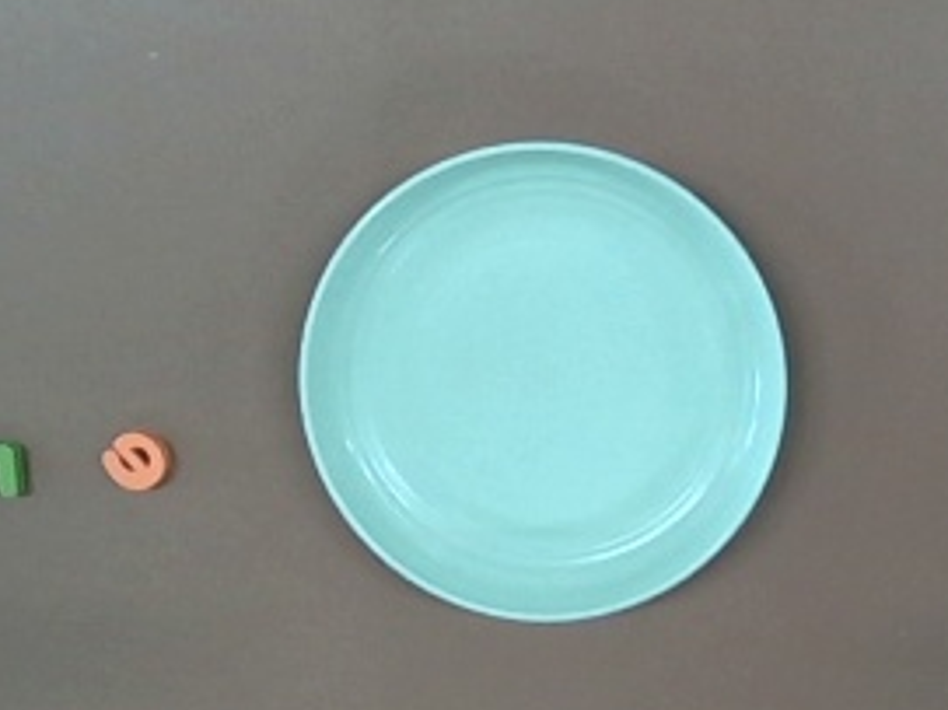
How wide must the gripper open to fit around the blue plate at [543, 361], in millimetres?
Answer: 199 millimetres
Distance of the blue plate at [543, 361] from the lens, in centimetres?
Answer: 57.0 centimetres
